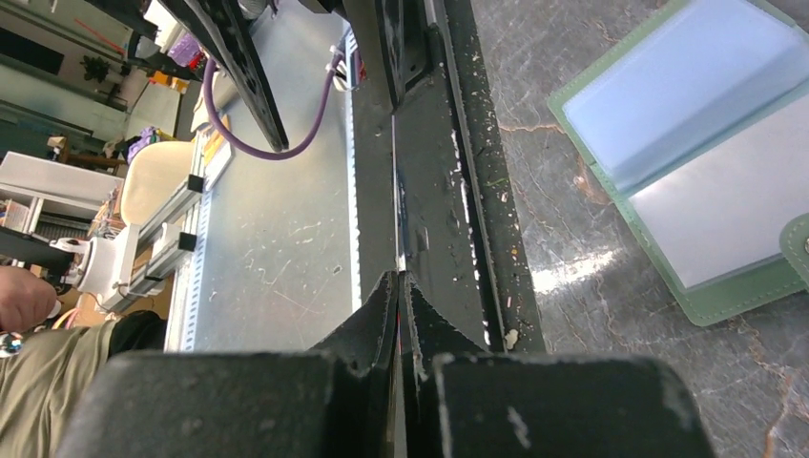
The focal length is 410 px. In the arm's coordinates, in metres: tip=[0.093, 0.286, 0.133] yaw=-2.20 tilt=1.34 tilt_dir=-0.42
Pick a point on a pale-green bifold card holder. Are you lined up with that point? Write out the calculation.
Pale-green bifold card holder: at (681, 114)
Where the gripper would land if it went straight down: (548, 319)
Offset right in the image ≈ 0.088 m
Offset up in the image ≈ 0.090 m
Image right, in the arm's axes = (cos(yaw), sin(yaw)) = (cos(-2.20), sin(-2.20)) = (-0.589, -0.808)
Image up, in the arm's axes = (-sin(yaw), cos(yaw)) = (0.808, -0.589)
Move = offset right * image right + offset up * image up = 0.088 * (-0.589, -0.808) + 0.090 * (0.808, -0.589) = (0.021, -0.124) m
New position = tip + move = (0.093, 0.286) + (0.021, -0.124) = (0.114, 0.162) m
Length of the move = sqrt(0.021^2 + (-0.124)^2) = 0.126 m
Lined up (within 0.02 m)? 0.126 >= 0.02, so no
